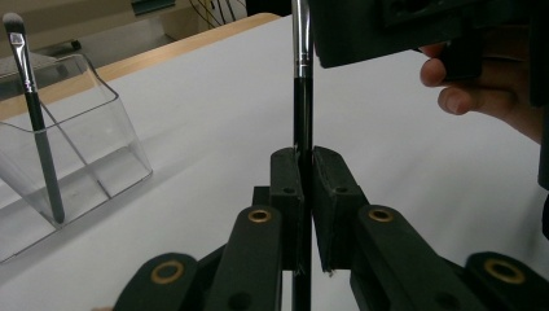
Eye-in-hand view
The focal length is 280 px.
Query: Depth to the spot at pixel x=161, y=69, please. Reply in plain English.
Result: Estimated at 0.408 m.
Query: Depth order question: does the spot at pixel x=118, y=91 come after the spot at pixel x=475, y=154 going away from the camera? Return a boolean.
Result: true
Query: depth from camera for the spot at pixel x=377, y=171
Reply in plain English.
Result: 0.267 m.
